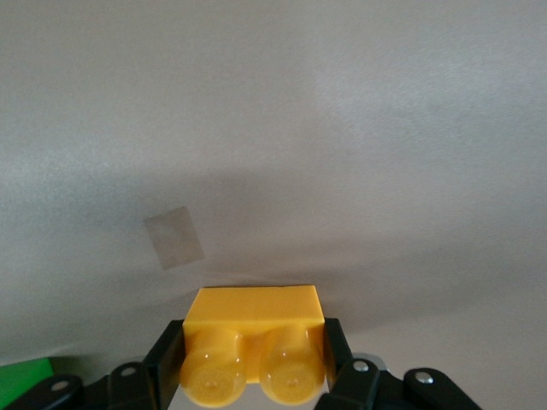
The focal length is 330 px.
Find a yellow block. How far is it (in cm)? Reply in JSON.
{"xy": [248, 335], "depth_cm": 14.6}
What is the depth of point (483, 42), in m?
0.164
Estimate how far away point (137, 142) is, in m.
0.167
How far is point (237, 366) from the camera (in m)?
0.131
